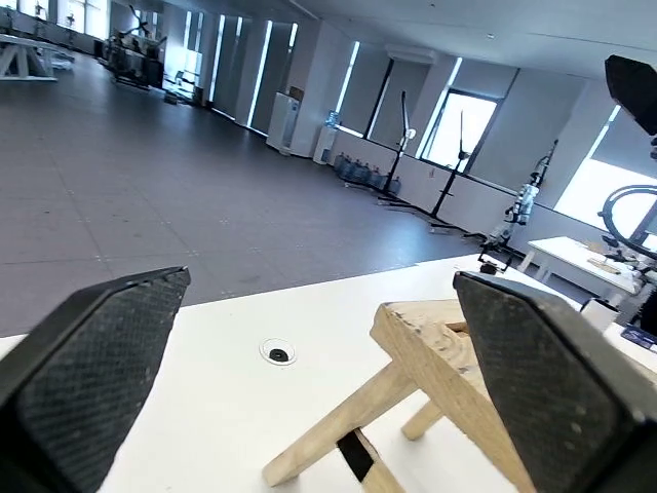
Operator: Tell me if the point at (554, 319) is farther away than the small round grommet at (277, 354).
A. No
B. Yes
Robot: A.
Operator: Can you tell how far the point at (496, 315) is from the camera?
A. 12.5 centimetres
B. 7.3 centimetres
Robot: B.
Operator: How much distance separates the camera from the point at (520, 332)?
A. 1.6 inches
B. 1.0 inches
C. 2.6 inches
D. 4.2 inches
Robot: C.
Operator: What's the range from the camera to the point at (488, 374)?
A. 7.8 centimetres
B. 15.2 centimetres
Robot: A.
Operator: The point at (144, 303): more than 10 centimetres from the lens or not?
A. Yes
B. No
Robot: B.
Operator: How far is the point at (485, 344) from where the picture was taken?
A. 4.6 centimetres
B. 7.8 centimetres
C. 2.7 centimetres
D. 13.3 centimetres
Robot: B.
